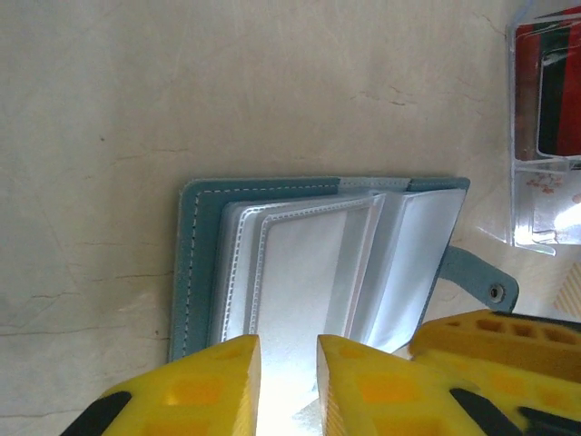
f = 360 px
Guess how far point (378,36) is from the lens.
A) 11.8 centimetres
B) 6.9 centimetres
A
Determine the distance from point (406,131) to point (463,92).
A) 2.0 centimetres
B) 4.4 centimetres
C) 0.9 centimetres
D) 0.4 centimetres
B
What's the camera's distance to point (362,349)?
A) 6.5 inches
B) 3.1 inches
B
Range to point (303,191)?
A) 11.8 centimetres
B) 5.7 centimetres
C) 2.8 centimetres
A
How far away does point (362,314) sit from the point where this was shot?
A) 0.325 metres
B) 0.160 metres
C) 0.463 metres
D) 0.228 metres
B
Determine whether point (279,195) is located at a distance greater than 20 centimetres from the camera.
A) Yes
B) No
B
